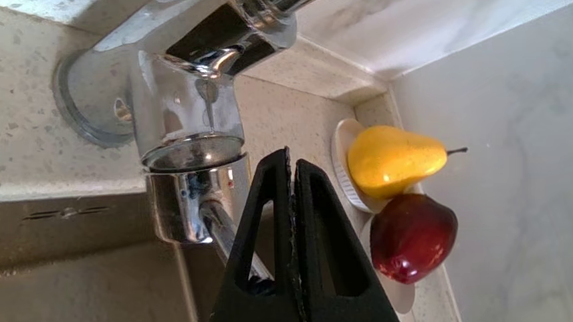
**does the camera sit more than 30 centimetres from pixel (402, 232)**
Yep.

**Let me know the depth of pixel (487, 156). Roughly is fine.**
50 centimetres.

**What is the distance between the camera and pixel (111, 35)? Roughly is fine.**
20 centimetres.

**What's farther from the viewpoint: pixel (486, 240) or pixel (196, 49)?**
Pixel (486, 240).

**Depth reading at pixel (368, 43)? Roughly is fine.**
43 centimetres.

